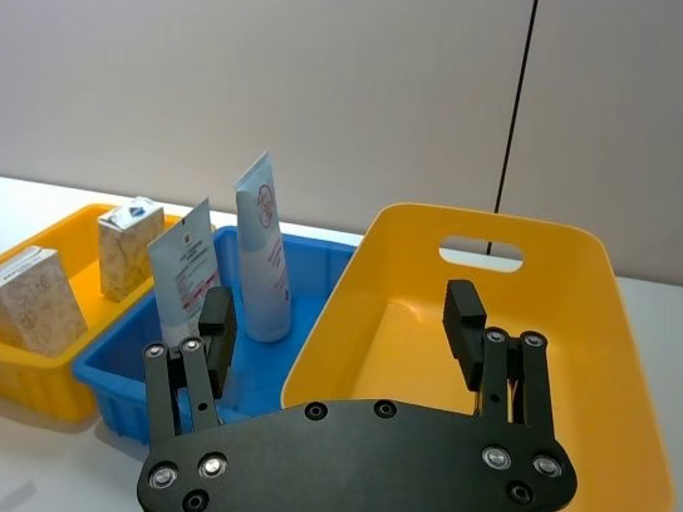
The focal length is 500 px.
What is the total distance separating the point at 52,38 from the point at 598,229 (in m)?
0.758

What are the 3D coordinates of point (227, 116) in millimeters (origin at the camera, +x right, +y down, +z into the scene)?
(-151, -187, 645)

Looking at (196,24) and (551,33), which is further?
(196,24)

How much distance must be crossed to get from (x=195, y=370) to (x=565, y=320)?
1.350 feet

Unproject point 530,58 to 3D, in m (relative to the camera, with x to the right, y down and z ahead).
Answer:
(0.197, -0.206, 0.513)

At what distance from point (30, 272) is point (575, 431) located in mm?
445

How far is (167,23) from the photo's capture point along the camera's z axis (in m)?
0.597

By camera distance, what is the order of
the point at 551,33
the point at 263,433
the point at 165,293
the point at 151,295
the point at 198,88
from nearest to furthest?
the point at 263,433 < the point at 165,293 < the point at 151,295 < the point at 551,33 < the point at 198,88

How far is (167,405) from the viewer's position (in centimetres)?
14.1

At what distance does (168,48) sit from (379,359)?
47.1cm

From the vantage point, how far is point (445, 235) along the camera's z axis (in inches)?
19.22

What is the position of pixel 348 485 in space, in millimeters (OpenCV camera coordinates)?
(1, 49, 107)

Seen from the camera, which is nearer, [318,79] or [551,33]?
[551,33]

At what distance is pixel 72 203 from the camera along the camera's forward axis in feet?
2.410

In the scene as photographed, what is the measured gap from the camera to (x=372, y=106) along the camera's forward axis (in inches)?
23.04

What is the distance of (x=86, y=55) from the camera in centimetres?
65.5

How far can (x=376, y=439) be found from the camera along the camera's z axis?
0.382ft

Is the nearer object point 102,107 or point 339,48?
point 339,48

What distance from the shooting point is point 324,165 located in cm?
64.6

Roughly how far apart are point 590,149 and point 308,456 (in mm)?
542

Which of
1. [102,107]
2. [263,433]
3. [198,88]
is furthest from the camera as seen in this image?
[102,107]

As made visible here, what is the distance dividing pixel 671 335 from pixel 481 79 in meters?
0.332

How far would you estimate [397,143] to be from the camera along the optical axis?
1.977 feet
